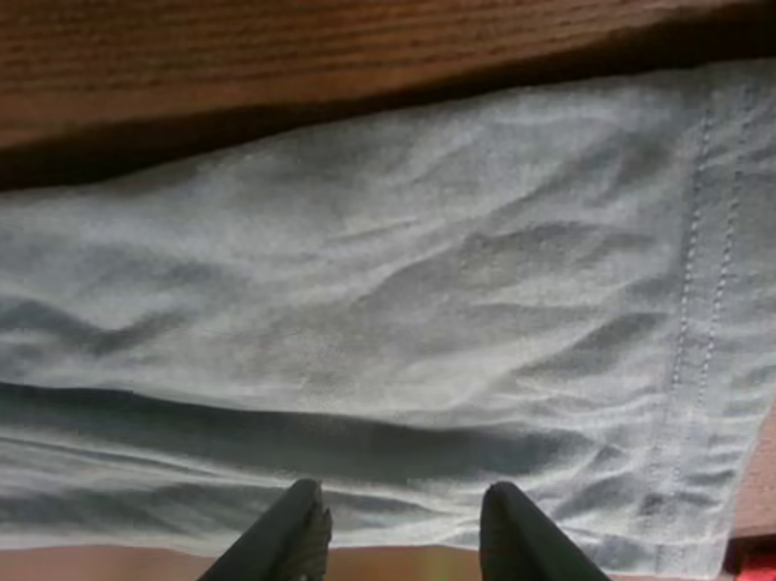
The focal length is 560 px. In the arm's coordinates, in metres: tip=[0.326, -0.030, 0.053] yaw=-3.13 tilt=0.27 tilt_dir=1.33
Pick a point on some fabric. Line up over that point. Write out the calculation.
Fabric: at (416, 305)
Where the gripper would land: (417, 307)
Error right in the picture ≈ -0.001 m
Error up in the picture ≈ 0.001 m
Picture right, in the arm's axes = (cos(yaw), sin(yaw)) = (cos(-3.13), sin(-3.13)) = (-1.000, -0.012)
Picture up, in the arm's axes = (-sin(yaw), cos(yaw)) = (0.012, -1.000)
Move = error right × picture right + error up × picture up = -0.001 × (-1.000, -0.012) + 0.001 × (0.012, -1.000) = (0.001, -0.001) m
Goal = tip + move = (0.326, -0.030) + (0.001, -0.001) = (0.327, -0.031) m
Length of the move = √(0.001² + (-0.001)²) = 0.001 m
Lined up already (within 0.02 m)? 0.001 < 0.02, so yes
